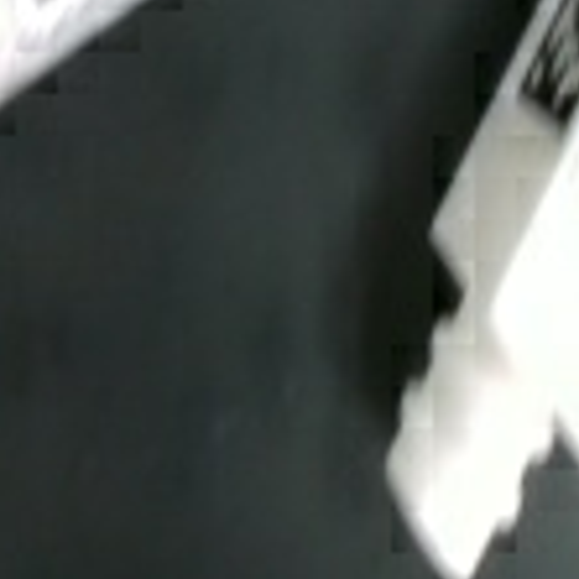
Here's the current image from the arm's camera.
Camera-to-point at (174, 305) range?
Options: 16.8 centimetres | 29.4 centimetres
16.8 centimetres
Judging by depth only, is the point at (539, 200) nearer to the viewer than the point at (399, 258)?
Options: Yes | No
Yes
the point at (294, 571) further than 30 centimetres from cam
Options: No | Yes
No
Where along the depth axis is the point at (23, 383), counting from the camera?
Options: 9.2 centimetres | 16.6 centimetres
16.6 centimetres
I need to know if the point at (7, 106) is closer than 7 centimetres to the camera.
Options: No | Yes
No
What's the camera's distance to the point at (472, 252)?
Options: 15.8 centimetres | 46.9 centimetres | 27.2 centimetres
15.8 centimetres
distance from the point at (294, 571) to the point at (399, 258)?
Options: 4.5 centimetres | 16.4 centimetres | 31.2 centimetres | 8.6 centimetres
4.5 centimetres
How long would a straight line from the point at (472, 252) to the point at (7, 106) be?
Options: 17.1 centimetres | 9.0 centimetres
9.0 centimetres
